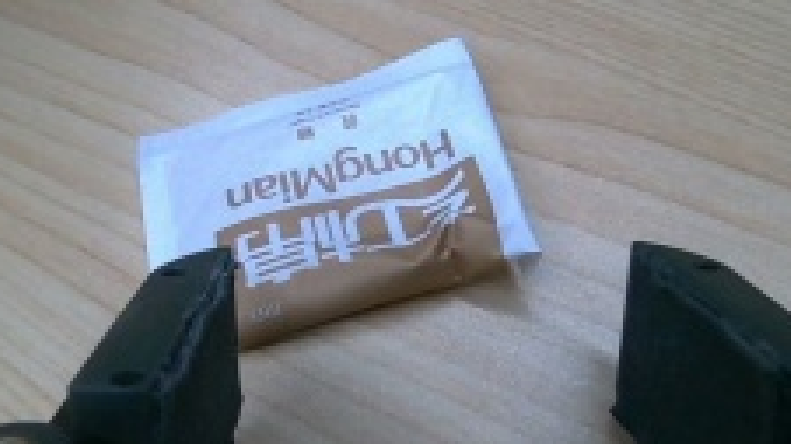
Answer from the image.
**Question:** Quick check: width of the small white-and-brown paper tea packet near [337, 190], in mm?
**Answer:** For the small white-and-brown paper tea packet near [337, 190], the width is 60 mm.

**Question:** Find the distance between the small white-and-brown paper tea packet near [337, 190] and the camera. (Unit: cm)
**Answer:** The distance between the lens and the small white-and-brown paper tea packet near [337, 190] is 12.4 cm.

